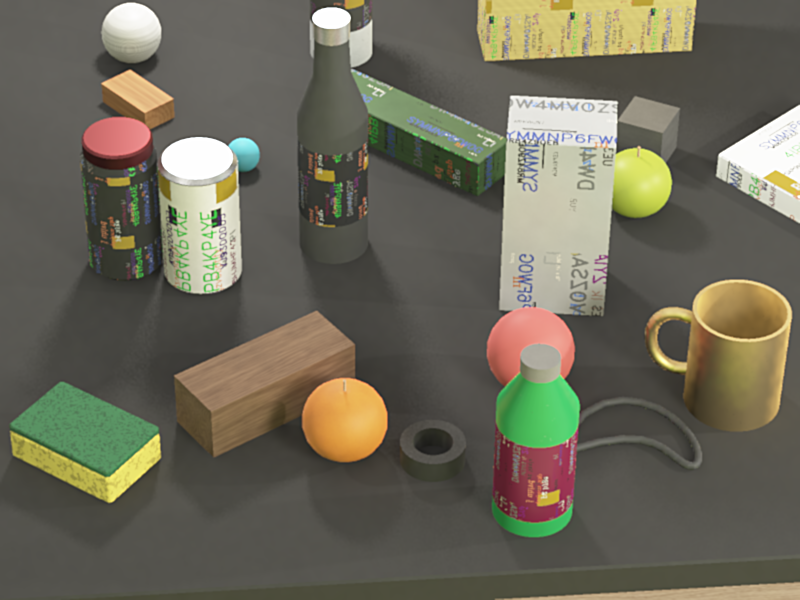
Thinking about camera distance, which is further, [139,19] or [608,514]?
[139,19]

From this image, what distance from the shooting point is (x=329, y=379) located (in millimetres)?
1993

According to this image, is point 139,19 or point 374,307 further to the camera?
point 139,19

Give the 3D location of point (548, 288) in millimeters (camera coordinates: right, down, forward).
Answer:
(124, -10, 2082)

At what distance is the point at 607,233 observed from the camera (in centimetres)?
204.1

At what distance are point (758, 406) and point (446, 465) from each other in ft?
0.841

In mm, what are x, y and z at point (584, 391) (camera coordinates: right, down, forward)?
(150, 74, 2021)

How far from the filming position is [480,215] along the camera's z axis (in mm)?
2205

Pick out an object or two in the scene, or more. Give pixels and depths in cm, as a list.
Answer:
- jar (121,198): 206.6 cm
- box (557,204): 202.6 cm

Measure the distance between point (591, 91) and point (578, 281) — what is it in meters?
0.340

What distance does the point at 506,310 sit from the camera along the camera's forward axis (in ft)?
6.894

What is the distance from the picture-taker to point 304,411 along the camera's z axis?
1936 millimetres

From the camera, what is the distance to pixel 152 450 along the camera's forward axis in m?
1.936

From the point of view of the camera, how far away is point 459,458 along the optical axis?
193.4 cm

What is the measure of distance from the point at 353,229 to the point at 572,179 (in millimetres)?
221

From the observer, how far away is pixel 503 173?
7.377ft

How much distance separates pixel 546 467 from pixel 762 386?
219 mm
